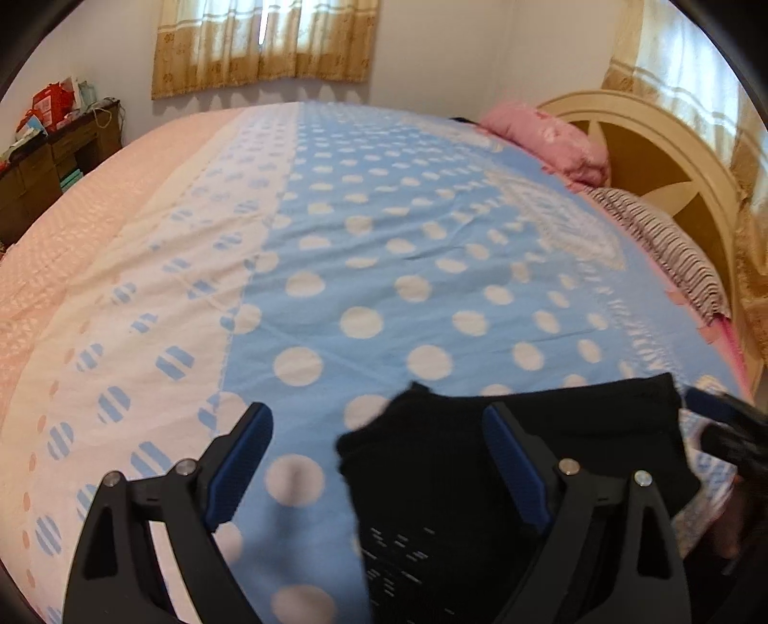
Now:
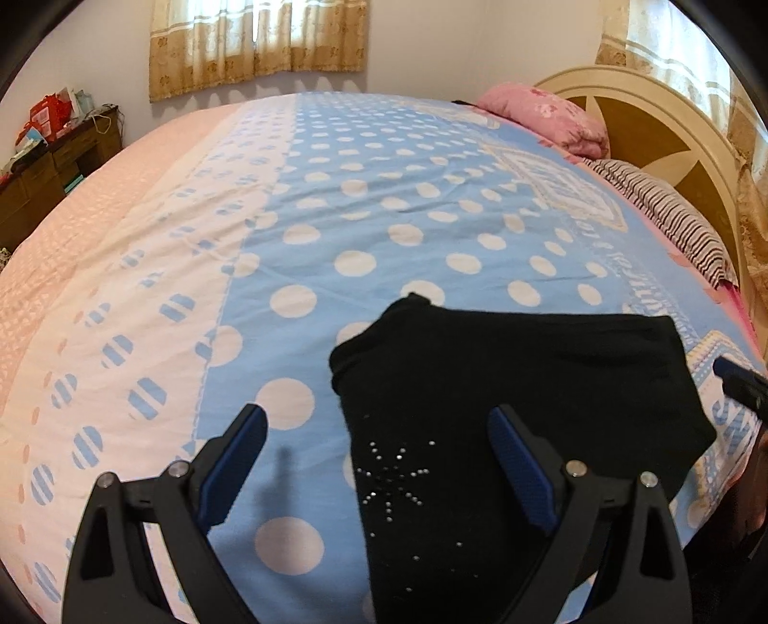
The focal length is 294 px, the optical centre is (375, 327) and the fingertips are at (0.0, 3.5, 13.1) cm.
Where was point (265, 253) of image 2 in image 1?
[267, 306]
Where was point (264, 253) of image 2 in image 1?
[266, 306]
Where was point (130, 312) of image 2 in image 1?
[124, 360]
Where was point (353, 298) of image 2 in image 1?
[361, 365]
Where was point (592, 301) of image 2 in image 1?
[592, 359]
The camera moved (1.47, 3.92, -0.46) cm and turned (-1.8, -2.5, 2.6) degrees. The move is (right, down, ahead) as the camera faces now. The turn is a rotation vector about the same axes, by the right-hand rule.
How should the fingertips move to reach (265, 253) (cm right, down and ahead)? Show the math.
In image 1: (267, 306)
Lens distortion: too large to triangulate
Depth: about 22.0 cm
Right of the camera: about -8.9 cm
Down from the camera: about -6.0 cm
From the fingertips = (right, down, depth) - fingertips = (-8.9, -6.0, 22.0) - (0.0, 3.5, 13.1) = (-8.9, -9.5, 8.9) cm
Between the fingers? no
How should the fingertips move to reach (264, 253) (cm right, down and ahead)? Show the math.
In image 1: (266, 306)
Lens distortion: too large to triangulate
Depth: about 21.9 cm
Right of the camera: about -8.9 cm
Down from the camera: about -5.9 cm
From the fingertips = (right, down, depth) - fingertips = (-8.9, -5.9, 21.9) - (0.0, 3.5, 13.1) = (-8.9, -9.4, 8.8) cm
Between the fingers? no
